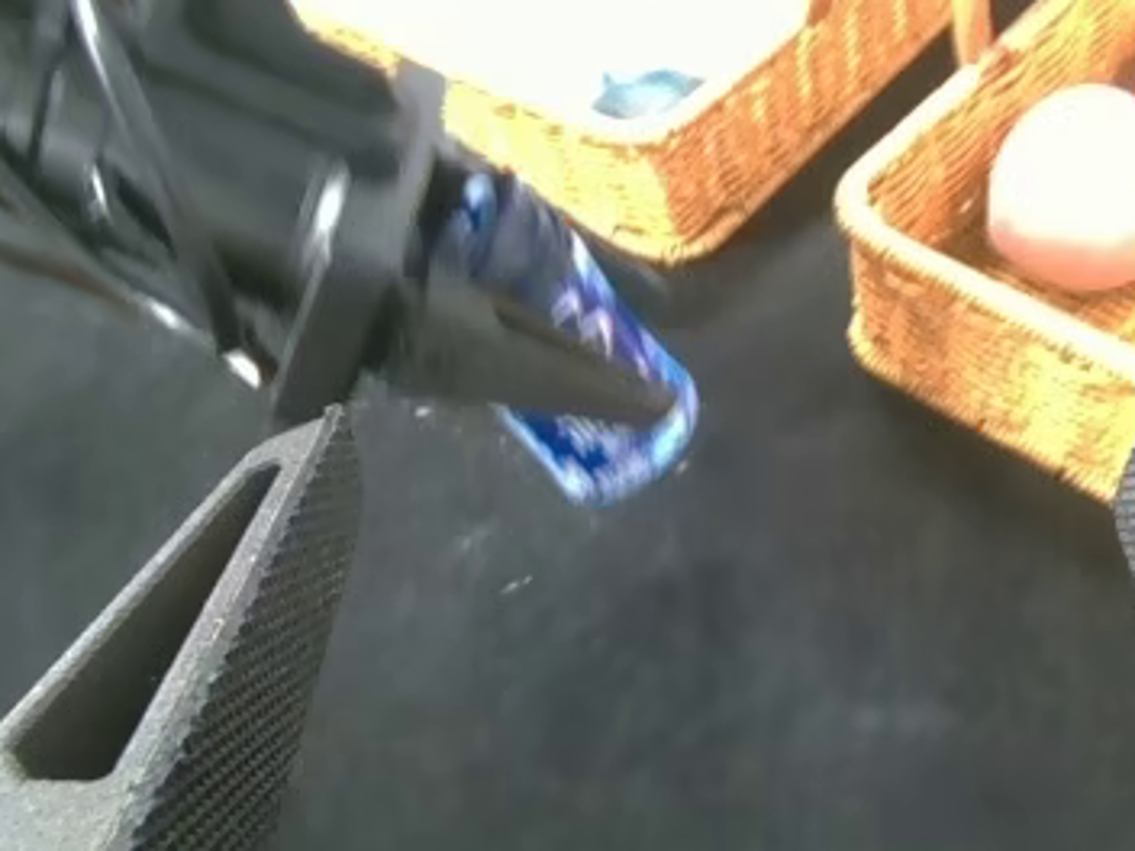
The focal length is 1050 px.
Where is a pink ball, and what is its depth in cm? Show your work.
Position in the image: (1088, 172)
Edges: (1055, 286), (1120, 90)
Size in pixels = √((1120 - 1055)² + (286 - 90)²) = 206 px
True size ≈ 6.8 cm
Distance from the camera = focal length × true size / size in pixels = 1050 × 6.8 / 206 = 34.7 cm
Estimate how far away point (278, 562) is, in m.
0.102
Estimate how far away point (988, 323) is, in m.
0.326
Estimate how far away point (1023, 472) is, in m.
0.352
